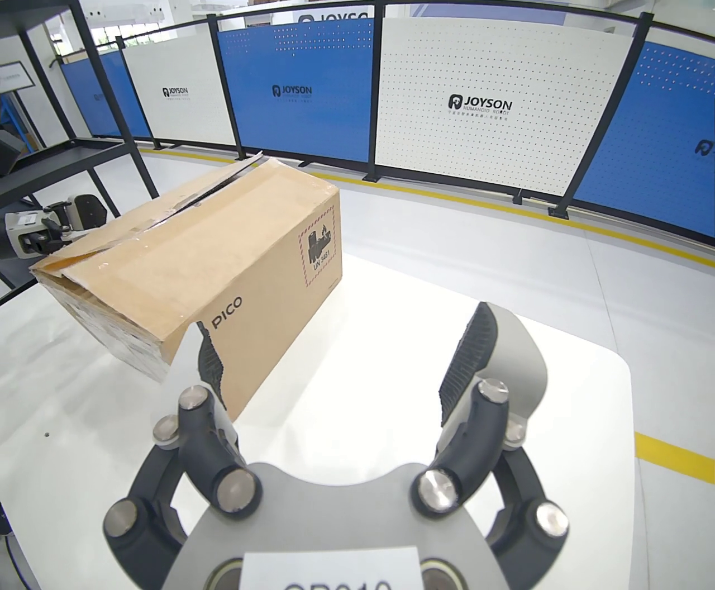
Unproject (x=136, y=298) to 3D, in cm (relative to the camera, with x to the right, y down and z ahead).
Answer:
(-17.8, 0.7, 22.4)

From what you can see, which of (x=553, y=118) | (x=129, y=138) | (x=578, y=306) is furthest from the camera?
(x=553, y=118)

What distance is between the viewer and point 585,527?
234 millimetres

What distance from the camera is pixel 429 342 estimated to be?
1.275 feet

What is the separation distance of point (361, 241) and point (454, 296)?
1262 mm

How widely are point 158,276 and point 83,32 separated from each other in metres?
0.768

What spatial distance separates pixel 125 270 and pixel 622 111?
96.06 inches

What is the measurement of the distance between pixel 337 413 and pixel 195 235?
10.04 inches

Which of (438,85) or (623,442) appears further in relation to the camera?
(438,85)

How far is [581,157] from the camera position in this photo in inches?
66.32

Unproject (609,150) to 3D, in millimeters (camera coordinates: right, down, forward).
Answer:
(1681, -902, 1584)

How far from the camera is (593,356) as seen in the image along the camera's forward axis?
0.369 meters

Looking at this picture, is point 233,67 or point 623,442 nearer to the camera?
point 623,442

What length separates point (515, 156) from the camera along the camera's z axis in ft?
6.131

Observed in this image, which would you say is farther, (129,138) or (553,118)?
(553,118)

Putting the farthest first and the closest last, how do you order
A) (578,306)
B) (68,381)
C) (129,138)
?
(578,306) > (129,138) > (68,381)

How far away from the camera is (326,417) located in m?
0.319

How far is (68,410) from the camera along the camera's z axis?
328 mm

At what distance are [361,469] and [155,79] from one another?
12.038 feet

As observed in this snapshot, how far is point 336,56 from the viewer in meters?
1.884

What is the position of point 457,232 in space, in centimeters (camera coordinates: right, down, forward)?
(70.1, -37.0, 172.9)

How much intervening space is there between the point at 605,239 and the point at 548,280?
0.726m

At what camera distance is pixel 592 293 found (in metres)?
1.310
